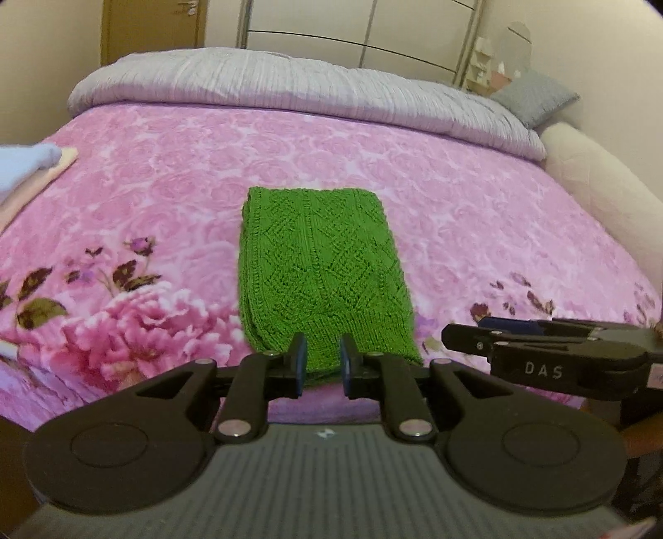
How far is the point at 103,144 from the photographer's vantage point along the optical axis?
23.64 inches

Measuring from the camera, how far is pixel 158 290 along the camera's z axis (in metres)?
0.322

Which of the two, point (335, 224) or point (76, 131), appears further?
point (76, 131)

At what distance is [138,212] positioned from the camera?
42.9 cm

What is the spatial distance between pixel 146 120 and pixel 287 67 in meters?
0.547

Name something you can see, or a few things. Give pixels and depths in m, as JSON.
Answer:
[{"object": "bed", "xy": [477, 232], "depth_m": 0.577}, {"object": "sweater", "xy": [323, 277], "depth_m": 0.321}]

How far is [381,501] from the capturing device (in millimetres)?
40

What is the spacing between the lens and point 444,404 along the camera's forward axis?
0.241 feet

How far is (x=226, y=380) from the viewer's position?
3.39 inches

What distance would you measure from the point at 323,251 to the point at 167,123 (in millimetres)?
714

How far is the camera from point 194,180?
1.747 ft

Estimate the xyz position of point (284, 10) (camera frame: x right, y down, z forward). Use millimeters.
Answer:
(-286, -1766, 1596)

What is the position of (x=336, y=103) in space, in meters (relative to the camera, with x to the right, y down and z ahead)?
(0.035, -0.535, 0.934)

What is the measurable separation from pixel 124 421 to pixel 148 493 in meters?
0.024

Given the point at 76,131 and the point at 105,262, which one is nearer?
the point at 105,262

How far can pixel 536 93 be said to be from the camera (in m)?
1.082

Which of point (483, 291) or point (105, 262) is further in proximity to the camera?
point (483, 291)

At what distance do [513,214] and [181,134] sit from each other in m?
0.889
